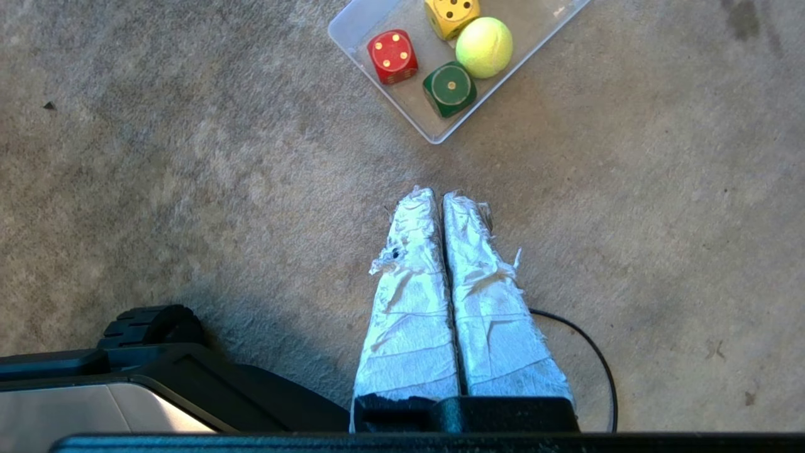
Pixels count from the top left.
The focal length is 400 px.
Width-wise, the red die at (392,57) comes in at 2.0 inches.
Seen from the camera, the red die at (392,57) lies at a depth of 18.4 inches.
